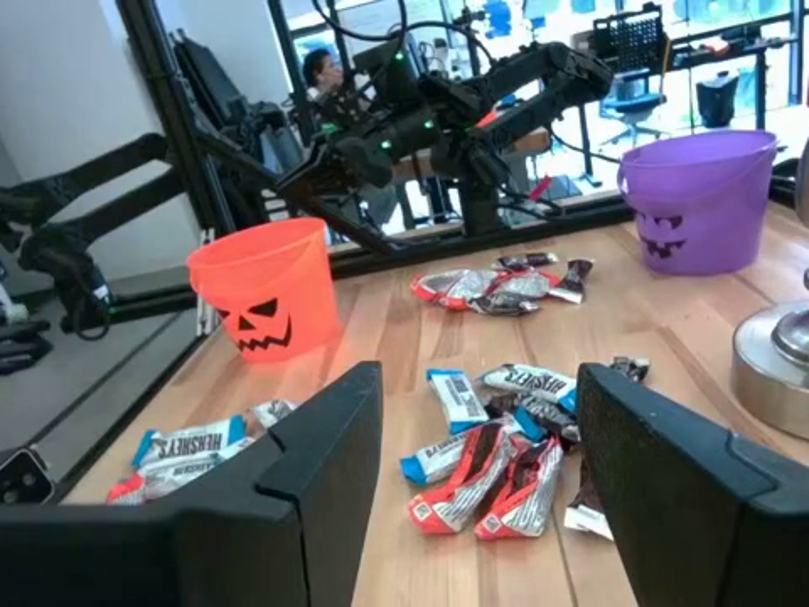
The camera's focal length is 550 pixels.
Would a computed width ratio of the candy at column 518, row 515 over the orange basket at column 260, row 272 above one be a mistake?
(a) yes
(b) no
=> (a) yes
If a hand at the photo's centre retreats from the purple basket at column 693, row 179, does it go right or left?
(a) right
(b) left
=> (b) left
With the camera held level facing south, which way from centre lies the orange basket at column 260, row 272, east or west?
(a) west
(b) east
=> (b) east
